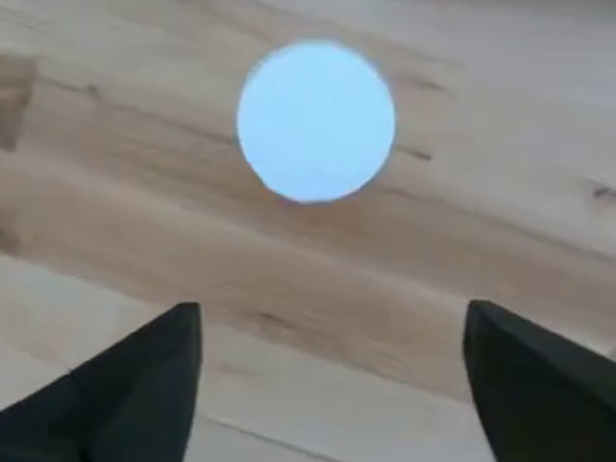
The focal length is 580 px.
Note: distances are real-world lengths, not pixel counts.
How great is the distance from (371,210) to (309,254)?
0.103 feet

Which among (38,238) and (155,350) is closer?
(155,350)

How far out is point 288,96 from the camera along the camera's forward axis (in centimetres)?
16.5

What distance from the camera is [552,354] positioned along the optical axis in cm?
8.3

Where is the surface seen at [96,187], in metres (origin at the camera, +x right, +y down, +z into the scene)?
(-0.089, -0.018, 0.238)

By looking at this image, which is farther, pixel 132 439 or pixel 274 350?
pixel 274 350

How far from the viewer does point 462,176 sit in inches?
9.20

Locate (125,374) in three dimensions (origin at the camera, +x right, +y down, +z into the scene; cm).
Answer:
(-2.4, 1.9, 7.4)

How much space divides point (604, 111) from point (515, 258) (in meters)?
0.07

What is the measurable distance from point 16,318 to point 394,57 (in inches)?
7.74

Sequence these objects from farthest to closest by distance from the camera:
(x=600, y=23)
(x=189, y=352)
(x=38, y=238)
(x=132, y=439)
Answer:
(x=38, y=238), (x=600, y=23), (x=189, y=352), (x=132, y=439)

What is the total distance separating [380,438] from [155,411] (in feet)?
0.64

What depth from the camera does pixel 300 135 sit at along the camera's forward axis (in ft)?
0.55

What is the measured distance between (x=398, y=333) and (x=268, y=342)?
0.182 ft

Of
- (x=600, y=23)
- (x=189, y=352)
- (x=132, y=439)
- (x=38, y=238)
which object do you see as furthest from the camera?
(x=38, y=238)

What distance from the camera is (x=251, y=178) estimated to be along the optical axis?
23.6 cm

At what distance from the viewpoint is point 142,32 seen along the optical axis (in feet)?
0.74

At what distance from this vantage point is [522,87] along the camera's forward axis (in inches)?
8.92

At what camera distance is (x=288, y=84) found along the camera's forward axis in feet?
0.54

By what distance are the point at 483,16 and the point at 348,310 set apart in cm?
12.7

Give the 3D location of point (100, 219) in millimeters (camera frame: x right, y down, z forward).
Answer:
(-88, -5, 241)

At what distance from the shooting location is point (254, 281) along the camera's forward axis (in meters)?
0.24
